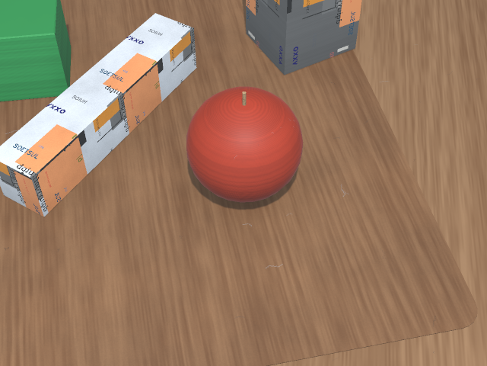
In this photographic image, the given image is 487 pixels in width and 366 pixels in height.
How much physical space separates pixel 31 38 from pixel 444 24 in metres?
0.359

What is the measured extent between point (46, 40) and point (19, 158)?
0.110 m

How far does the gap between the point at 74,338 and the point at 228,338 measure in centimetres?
9.4

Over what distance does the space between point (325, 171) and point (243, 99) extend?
100 millimetres

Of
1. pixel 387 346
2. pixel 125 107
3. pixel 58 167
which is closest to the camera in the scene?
pixel 387 346

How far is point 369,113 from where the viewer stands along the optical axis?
0.582 meters

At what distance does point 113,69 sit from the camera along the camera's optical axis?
555mm

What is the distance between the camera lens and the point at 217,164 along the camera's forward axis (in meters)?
0.475

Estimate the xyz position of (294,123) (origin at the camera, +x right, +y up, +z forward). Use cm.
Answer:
(3.4, 3.9, 48.9)

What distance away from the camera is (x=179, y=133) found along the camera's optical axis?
569 millimetres

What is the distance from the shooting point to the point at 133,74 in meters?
0.550

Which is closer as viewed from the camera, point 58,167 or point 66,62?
point 58,167

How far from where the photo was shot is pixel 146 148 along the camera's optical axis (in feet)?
1.832

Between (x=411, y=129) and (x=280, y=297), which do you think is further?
(x=411, y=129)

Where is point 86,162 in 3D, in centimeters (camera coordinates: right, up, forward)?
(-11.4, 1.5, 53.2)

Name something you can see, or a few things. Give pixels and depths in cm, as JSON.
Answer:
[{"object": "box", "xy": [95, 113], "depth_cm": 52.2}]

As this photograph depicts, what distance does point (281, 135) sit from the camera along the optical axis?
1.565 ft

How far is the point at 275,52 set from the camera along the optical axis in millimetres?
613
